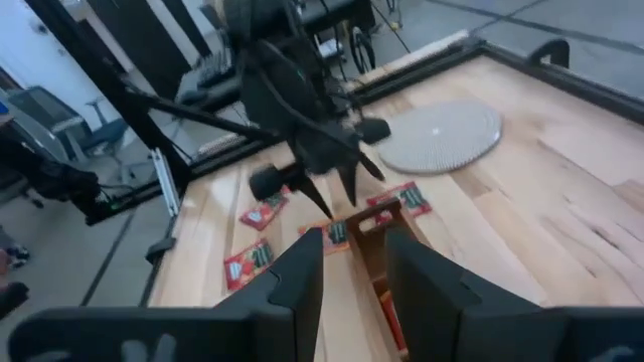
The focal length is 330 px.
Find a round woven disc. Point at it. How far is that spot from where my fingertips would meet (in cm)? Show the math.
Where the fingertips would meet: pixel (355, 238), depth ≈ 10.9 cm
Round woven disc: pixel (446, 132), depth ≈ 52.7 cm
Ahead = object depth - fingertip depth = 52.7 - 10.9 = 41.8 cm
Right of the fingertips ≈ 18.7 cm
Down from the fingertips ≈ -10.1 cm
Distance = √(ahead² + right² + down²) = √(41.8² + 18.7² + (-10.1)²) = 46.9 cm
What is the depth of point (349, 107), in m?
0.70
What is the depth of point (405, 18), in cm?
388.5
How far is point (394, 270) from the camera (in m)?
0.09
